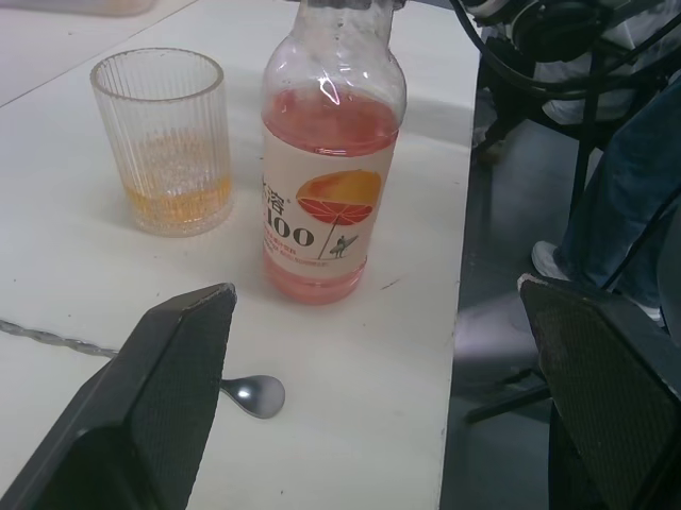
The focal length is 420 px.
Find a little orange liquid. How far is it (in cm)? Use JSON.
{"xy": [176, 198], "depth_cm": 24.4}
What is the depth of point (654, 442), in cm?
6.1
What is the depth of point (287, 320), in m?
0.24
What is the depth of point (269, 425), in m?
0.20
